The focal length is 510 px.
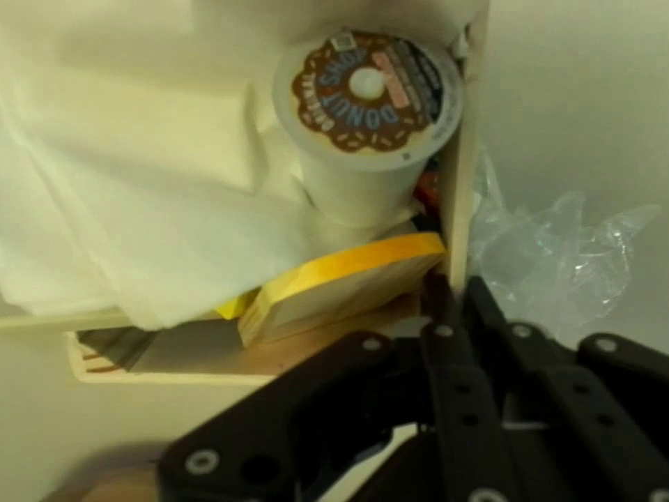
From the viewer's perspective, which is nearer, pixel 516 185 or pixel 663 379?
pixel 663 379

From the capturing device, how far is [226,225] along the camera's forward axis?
0.565 feet

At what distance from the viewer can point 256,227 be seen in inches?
6.81

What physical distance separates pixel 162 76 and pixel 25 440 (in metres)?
0.404

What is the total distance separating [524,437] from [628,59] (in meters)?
0.245

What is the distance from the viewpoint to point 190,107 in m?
0.173

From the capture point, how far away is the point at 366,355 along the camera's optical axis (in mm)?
114

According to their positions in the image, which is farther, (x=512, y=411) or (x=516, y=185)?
(x=516, y=185)

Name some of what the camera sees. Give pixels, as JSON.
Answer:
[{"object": "coffee pod", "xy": [365, 104]}]

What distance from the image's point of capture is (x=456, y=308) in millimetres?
139

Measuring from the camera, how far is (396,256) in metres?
0.161

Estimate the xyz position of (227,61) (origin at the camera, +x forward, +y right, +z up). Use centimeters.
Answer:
(16.6, -3.4, 6.1)

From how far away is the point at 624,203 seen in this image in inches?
11.59

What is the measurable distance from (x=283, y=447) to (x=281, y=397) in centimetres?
1.3

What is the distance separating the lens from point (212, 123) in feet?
0.569

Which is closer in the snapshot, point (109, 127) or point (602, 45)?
point (109, 127)

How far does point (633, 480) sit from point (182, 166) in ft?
0.498

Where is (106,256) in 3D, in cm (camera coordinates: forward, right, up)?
(16.8, -7.3, -0.2)
